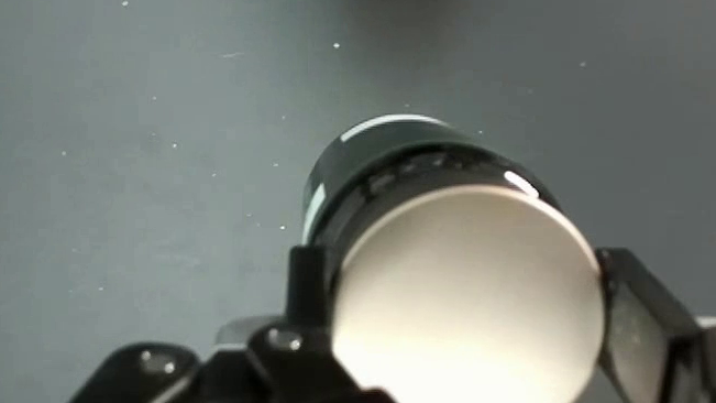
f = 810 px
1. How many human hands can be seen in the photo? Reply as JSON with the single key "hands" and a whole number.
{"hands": 0}
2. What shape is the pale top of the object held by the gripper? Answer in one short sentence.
The pale top is round.
3. Report the depth value at the bottle located at 467,291. I need it in cm.
15.6
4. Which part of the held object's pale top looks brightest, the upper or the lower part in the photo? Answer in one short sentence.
The lower part looks brightest, fading to almost pure white.
5. depth of the point at 175,259 relative to the point at 375,164, how much more
I need it in cm.
30.4
